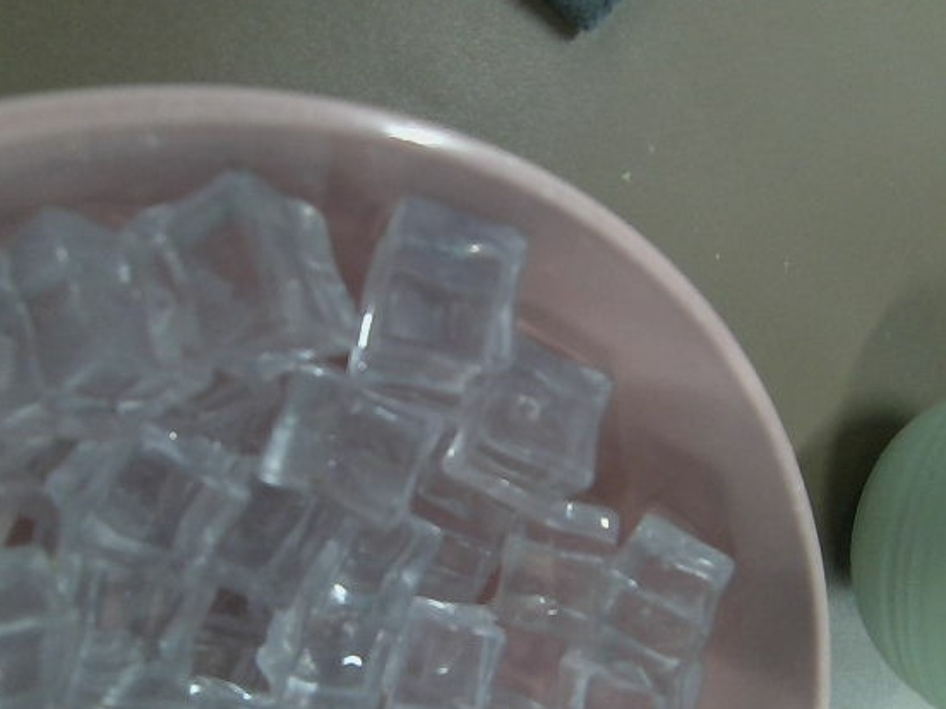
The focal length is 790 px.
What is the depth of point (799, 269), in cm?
28.4
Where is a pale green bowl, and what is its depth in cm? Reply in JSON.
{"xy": [928, 524], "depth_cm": 26.0}
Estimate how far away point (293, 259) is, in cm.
11.0
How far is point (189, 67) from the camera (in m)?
0.171
